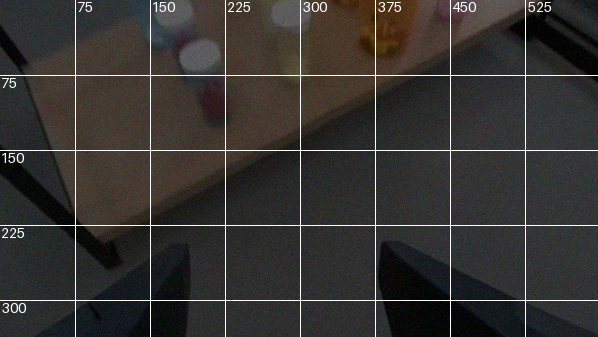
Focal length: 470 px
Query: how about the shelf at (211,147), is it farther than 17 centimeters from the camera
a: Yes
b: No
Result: a
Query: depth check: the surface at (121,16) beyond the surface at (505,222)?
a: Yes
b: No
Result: a
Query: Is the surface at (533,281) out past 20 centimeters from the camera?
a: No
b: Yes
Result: b
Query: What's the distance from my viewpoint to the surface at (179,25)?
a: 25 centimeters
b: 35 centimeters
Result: b
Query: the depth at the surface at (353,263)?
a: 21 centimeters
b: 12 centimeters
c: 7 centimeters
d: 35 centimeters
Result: d
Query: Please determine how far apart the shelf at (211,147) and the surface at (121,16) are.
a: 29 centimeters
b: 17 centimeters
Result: a
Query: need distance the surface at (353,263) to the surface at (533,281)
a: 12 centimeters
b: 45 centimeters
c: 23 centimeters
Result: a
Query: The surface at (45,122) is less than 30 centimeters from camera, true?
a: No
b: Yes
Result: a
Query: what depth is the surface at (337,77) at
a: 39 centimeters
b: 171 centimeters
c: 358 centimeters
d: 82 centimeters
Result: a
